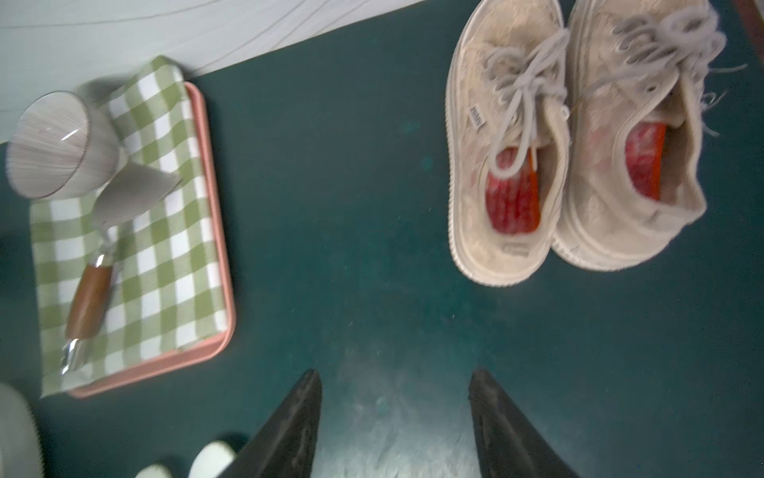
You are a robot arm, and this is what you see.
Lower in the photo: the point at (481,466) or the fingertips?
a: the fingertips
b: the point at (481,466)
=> b: the point at (481,466)
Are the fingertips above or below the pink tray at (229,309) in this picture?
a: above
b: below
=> b: below
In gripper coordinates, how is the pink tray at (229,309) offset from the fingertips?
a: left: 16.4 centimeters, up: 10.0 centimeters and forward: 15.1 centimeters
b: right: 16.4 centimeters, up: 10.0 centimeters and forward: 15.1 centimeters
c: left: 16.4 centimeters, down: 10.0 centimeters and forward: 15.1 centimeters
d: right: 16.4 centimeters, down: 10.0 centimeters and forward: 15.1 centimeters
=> c: left: 16.4 centimeters, down: 10.0 centimeters and forward: 15.1 centimeters
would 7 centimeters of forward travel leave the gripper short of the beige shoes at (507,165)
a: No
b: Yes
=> b: Yes
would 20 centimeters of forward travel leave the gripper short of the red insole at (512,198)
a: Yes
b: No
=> b: No
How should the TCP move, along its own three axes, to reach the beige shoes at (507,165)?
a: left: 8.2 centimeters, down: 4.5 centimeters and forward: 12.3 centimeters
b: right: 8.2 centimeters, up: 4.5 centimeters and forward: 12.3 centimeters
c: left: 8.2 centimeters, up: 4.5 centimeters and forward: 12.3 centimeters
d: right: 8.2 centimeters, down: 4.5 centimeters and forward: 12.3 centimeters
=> b: right: 8.2 centimeters, up: 4.5 centimeters and forward: 12.3 centimeters
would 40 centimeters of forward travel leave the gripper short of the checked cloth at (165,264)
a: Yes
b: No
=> b: No
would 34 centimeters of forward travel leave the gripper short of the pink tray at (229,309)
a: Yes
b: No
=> b: No
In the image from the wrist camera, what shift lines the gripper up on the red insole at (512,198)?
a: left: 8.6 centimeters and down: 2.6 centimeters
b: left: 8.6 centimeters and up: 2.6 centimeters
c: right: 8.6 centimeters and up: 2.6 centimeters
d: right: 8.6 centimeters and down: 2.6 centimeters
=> c: right: 8.6 centimeters and up: 2.6 centimeters
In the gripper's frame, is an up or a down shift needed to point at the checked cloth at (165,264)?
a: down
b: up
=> a: down
